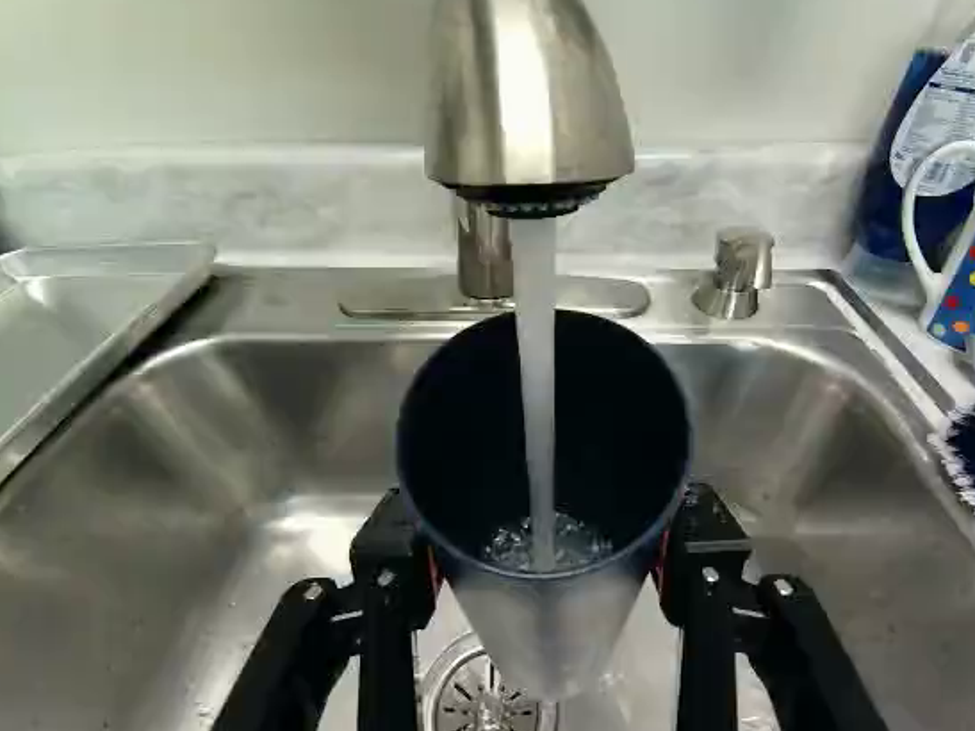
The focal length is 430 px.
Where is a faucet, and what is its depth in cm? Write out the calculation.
Position in the image: (728, 289)
Edges: (715, 264), (768, 286)
Span in pixels = √((768 − 715)² + (286 − 264)²) = 57 px
True span ≈ 4.3 cm
Distance from the camera = focal length × true span / span in pixels = 430 × 4.3 / 57 = 32.4 cm
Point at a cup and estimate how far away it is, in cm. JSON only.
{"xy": [469, 476], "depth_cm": 16.4}
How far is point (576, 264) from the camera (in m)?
0.407
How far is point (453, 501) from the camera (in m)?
0.159
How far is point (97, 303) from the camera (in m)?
0.342
